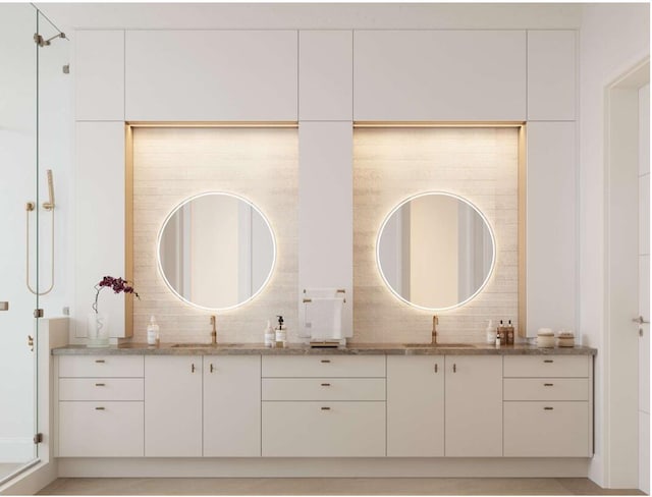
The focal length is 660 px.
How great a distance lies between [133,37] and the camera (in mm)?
4480

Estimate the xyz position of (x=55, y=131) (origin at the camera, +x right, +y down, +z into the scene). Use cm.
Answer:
(-180, -77, 437)

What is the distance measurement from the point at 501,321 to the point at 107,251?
2.77 metres

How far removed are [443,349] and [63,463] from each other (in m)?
2.55

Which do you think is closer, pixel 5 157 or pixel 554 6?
pixel 5 157

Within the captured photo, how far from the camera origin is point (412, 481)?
418 cm

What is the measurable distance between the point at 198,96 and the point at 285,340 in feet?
5.77

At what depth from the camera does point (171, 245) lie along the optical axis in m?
4.73

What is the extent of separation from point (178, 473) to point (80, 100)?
257 centimetres

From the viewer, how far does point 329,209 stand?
4.46m

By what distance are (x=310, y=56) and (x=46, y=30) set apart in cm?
170

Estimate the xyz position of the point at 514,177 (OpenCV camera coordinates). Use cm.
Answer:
(136, -51, 473)

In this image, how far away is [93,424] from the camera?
418 centimetres

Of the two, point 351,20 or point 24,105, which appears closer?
point 24,105

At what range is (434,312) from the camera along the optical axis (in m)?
4.70

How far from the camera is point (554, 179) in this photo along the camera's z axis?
177 inches

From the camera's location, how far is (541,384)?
418cm

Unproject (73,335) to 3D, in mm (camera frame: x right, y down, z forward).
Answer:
(-1702, 588, 4441)

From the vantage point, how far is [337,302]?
14.1 feet

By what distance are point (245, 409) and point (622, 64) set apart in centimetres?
309

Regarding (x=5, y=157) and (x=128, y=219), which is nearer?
(x=5, y=157)
